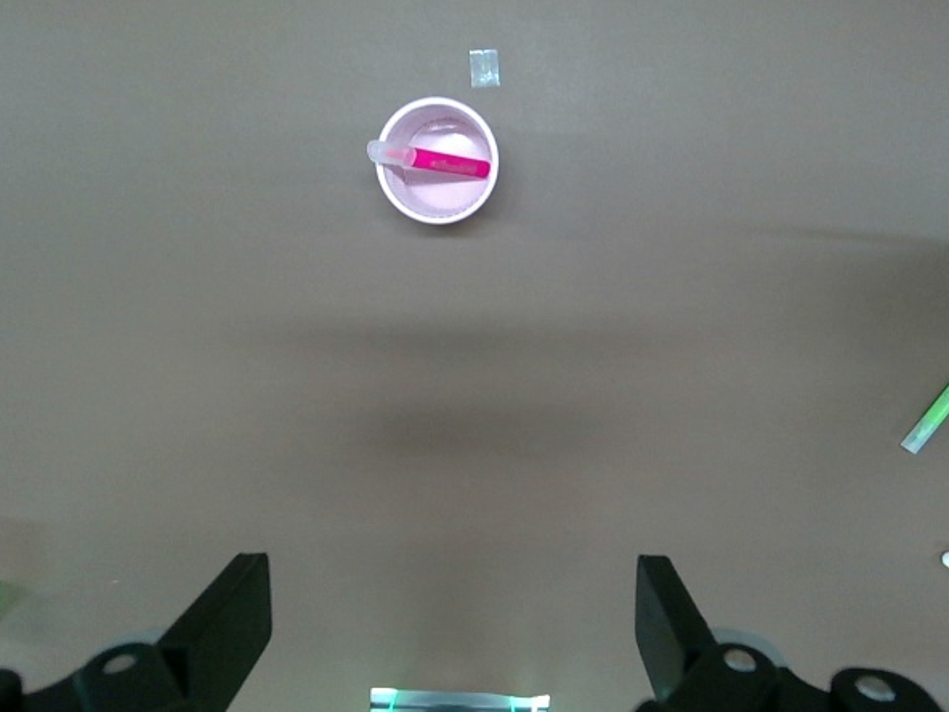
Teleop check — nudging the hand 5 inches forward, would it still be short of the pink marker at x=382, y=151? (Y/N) Y.
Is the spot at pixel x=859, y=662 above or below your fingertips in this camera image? Below.
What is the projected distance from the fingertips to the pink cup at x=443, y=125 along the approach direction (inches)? 15.1
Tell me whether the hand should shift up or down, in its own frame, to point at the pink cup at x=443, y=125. up
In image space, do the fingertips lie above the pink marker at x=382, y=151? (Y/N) N.
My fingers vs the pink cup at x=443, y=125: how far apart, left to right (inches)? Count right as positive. -1.4
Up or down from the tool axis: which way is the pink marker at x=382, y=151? up
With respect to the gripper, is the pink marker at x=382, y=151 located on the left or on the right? left
